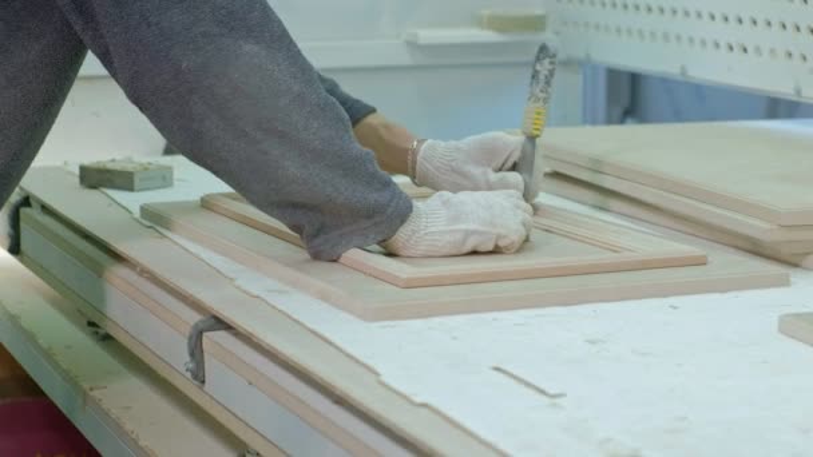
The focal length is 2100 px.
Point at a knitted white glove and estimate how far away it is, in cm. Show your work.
Pixel: (464, 225)
Opposite edges: (381, 243), (532, 214)
Size in pixels = √((532 - 381)² + (243 - 214)²) = 154 px
Actual size ≈ 16.2 cm
Depth = focal length × actual size / size in pixels = 2100 × 16.2 / 154 = 220.9 cm
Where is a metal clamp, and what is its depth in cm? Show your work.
Pixel: (198, 346)
Opposite edges: (191, 377), (210, 316)
Size in pixels = √((210 - 191)² + (377 - 316)²) = 64 px
Actual size ≈ 6.4 cm
Depth = focal length × actual size / size in pixels = 2100 × 6.4 / 64 = 210.0 cm
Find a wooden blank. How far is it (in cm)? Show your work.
Pixel: (453, 298)
Opposite edges: (165, 223), (785, 282)
Size in pixels = √((785 - 165)² + (282 - 223)²) = 623 px
Actual size ≈ 63.4 cm
Depth = focal length × actual size / size in pixels = 2100 × 63.4 / 623 = 213.7 cm
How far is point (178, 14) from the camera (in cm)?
204.1
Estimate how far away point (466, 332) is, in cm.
198.6
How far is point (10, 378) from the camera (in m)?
2.753
